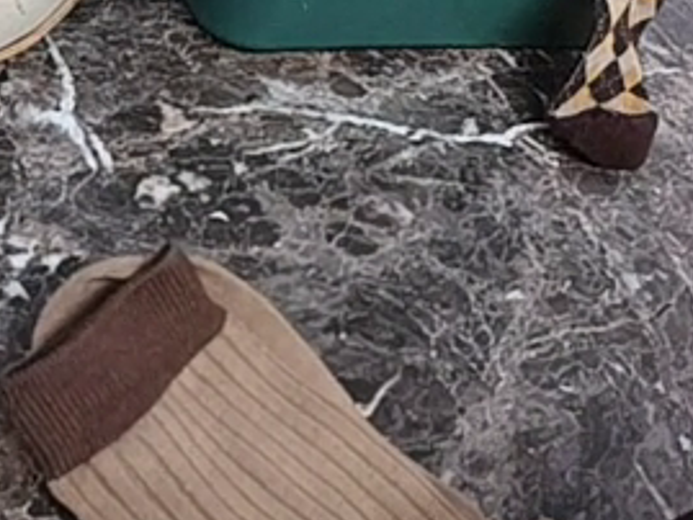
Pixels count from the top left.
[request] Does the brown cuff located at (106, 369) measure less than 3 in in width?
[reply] Yes.
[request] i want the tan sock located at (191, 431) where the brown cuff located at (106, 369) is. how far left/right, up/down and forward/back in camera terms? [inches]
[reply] Left: 0.9 in, up: 0.6 in, back: 0.1 in.
